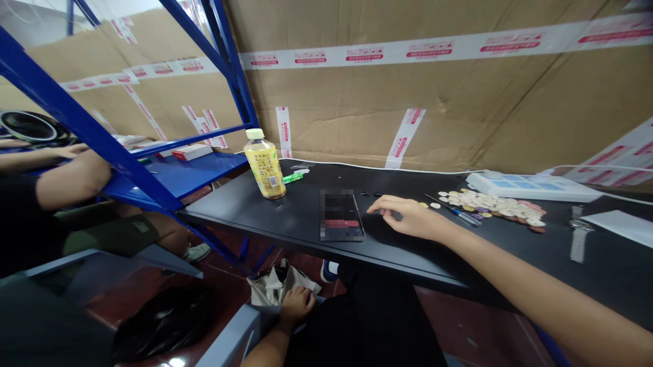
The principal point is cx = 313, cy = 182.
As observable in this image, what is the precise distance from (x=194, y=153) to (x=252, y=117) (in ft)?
1.13

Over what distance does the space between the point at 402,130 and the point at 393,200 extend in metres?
0.33

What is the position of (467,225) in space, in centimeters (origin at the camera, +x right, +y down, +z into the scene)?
(30.6, 11.3, 32.1)

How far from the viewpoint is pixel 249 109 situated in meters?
0.52

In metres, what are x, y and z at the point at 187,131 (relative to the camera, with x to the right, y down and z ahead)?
(-0.555, -0.299, 0.718)

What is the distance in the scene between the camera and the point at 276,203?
15.98 inches

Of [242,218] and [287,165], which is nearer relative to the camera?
[242,218]

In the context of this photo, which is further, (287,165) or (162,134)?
(162,134)

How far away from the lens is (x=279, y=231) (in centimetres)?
31.5

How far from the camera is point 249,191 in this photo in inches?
18.40

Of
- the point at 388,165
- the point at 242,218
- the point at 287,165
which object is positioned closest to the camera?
the point at 242,218

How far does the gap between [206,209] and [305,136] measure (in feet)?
1.37

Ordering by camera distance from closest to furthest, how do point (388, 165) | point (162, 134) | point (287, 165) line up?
1. point (388, 165)
2. point (287, 165)
3. point (162, 134)

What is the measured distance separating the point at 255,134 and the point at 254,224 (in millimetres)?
240

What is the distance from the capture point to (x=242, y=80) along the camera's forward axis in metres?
0.46

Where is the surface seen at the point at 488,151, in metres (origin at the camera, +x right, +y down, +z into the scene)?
(0.469, -0.110, 0.433)

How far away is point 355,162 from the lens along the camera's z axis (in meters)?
0.56

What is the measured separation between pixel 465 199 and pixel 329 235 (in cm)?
33.3

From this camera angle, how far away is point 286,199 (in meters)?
0.42

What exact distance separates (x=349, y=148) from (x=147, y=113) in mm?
954

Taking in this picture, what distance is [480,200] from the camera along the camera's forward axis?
367mm

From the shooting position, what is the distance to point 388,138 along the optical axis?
491 mm
